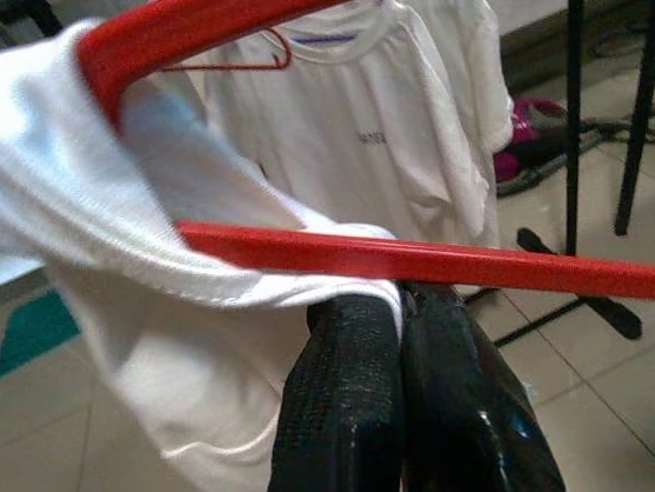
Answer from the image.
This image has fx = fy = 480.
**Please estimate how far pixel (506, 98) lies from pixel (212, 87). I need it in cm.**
Just about 42.3 cm.

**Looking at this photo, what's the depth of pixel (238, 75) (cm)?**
I'd estimate 68.5 cm.

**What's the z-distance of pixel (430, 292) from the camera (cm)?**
Estimated at 7.7 cm.

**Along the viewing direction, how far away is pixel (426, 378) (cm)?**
Roughly 6.3 cm from the viewpoint.

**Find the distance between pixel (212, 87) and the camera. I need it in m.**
About 0.719 m.

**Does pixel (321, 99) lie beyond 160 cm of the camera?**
No.

